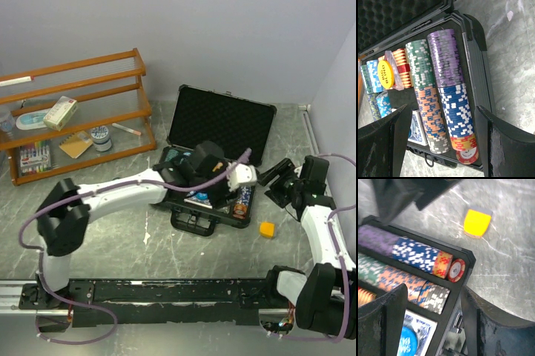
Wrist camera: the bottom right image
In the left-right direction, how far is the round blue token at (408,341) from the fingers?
I'd say 37 mm left.
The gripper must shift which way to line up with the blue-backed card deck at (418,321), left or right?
I'd say left.
